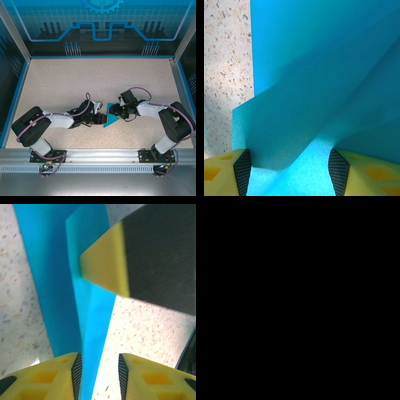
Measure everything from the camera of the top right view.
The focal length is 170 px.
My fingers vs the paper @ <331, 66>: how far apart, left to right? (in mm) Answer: Right 17 mm.
